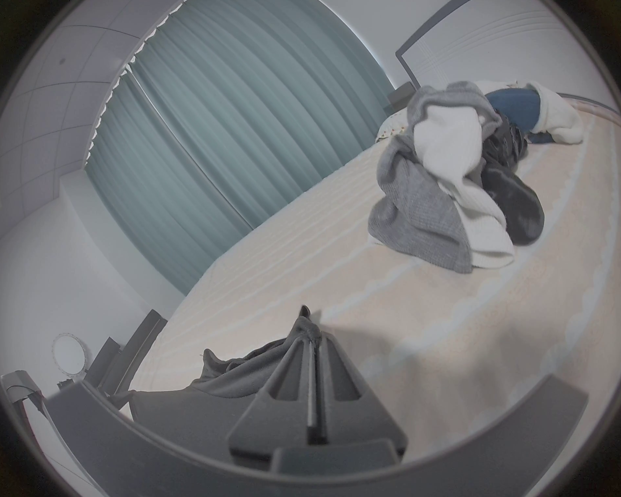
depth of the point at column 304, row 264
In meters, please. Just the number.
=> 0.325
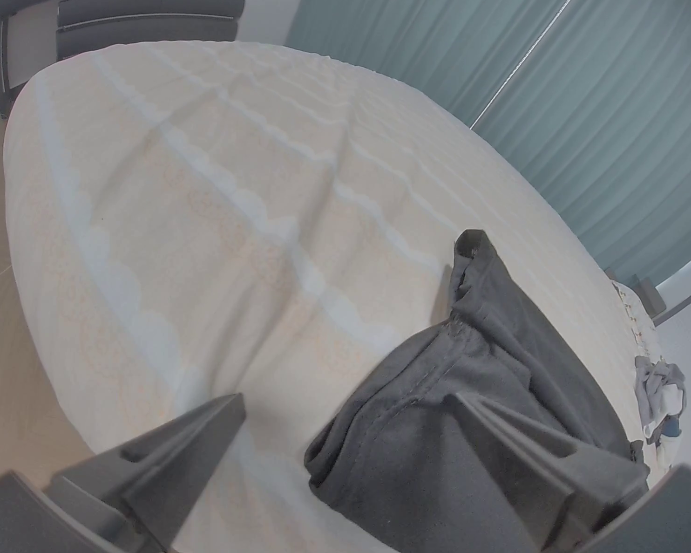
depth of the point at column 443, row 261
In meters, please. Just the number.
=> 0.182
